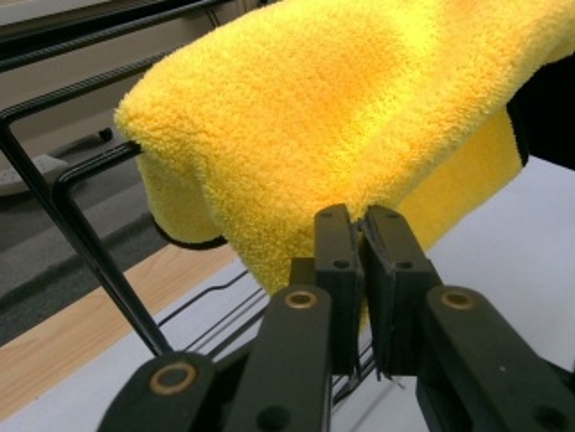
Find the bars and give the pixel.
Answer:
(33, 180)

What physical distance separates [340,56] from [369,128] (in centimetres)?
2.6

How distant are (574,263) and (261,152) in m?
0.40

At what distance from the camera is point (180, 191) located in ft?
0.45

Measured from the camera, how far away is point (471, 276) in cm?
37.9

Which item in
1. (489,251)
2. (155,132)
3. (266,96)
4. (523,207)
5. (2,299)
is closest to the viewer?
(155,132)

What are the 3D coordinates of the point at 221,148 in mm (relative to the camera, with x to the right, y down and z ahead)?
(-20, -21, 125)

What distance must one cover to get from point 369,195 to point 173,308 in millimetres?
323

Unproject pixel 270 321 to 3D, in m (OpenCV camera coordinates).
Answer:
(-0.003, 0.017, 0.064)

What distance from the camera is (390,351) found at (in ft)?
0.26

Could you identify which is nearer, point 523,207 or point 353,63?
point 353,63

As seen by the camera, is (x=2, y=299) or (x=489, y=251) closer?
(x=489, y=251)

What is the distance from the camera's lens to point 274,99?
0.13 meters

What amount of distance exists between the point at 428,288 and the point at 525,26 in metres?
0.10

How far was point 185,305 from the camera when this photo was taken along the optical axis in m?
0.39

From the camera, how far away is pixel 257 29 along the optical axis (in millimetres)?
128

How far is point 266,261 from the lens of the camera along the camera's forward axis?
12.4 cm

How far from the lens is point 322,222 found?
0.10 meters
